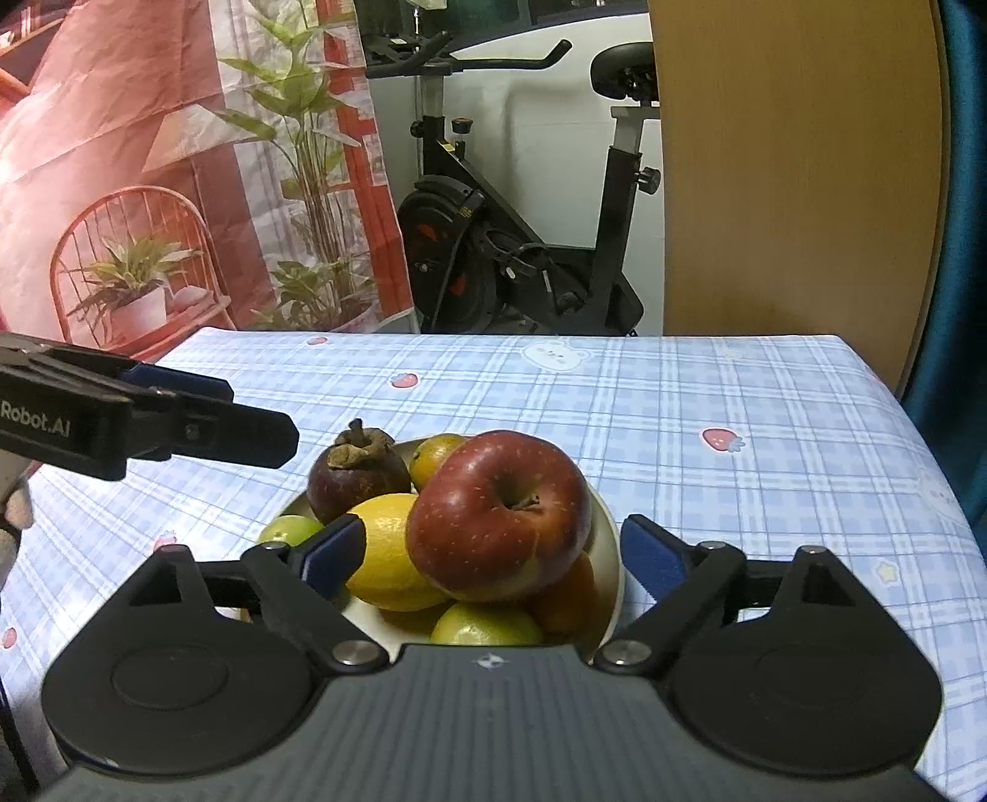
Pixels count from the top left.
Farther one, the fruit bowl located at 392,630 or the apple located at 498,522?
Of the fruit bowl located at 392,630 and the apple located at 498,522, the more distant from the viewpoint is the fruit bowl.
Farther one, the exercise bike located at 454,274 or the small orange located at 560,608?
Of the exercise bike located at 454,274 and the small orange located at 560,608, the more distant from the viewpoint is the exercise bike.
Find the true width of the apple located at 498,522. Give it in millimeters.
For the apple located at 498,522, the width is 51 mm.
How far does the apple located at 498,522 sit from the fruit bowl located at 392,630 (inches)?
The direct distance between the fruit bowl located at 392,630 and the apple located at 498,522 works out to 4.6 in.
